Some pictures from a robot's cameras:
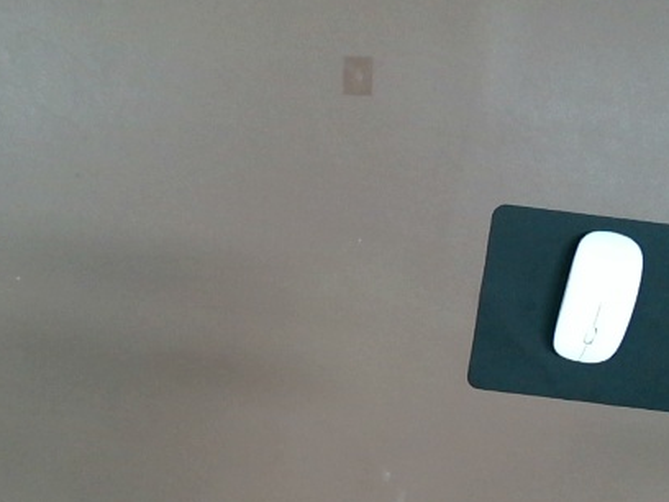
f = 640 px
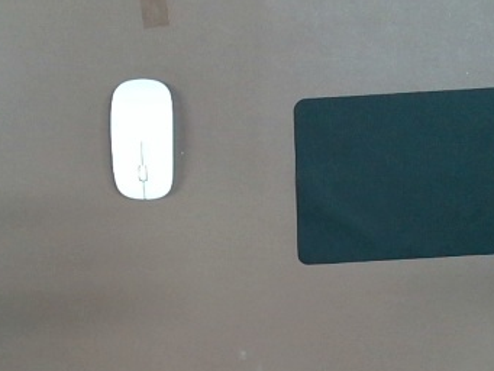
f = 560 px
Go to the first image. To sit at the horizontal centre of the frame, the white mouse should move left.
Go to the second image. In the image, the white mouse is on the left.
